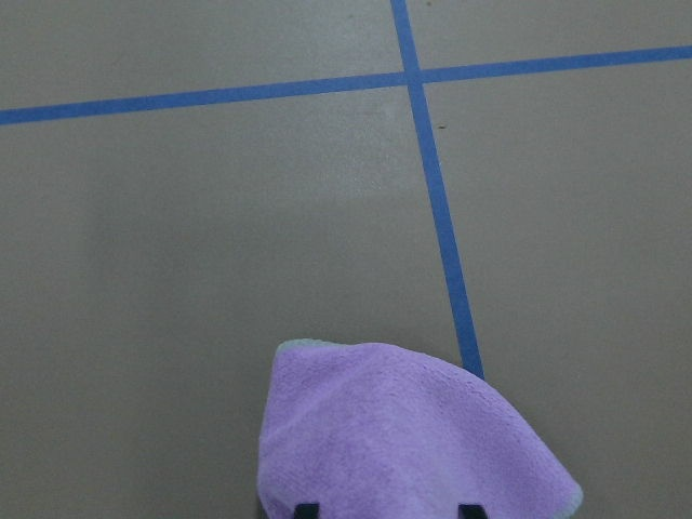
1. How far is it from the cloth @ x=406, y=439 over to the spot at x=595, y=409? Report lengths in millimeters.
119 millimeters
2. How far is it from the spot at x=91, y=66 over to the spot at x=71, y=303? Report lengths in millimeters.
151 millimeters
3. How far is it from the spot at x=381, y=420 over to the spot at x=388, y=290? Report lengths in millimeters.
83 millimeters
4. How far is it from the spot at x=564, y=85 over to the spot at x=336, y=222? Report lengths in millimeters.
175 millimeters
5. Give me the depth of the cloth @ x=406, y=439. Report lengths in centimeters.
20.9 centimeters
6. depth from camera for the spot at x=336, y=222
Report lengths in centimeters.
28.8 centimeters
